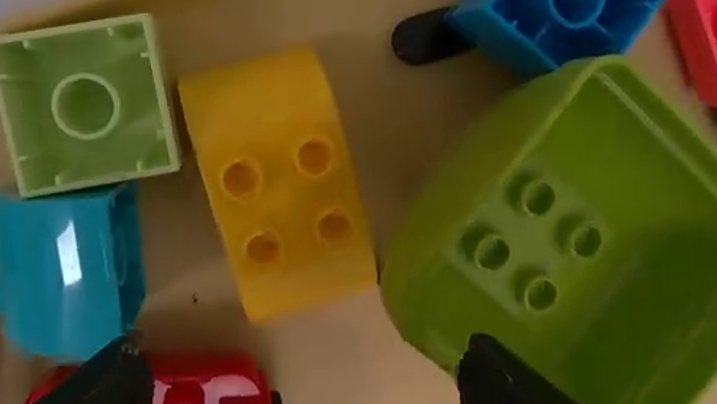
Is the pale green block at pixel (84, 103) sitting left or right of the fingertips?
left
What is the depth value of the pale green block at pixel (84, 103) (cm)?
11.9 centimetres
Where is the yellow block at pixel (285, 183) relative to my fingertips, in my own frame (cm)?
left by 0.4 centimetres; up by 1.4 centimetres; forward by 3.9 centimetres
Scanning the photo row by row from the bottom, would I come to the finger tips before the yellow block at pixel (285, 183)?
yes
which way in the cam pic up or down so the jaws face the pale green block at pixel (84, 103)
up
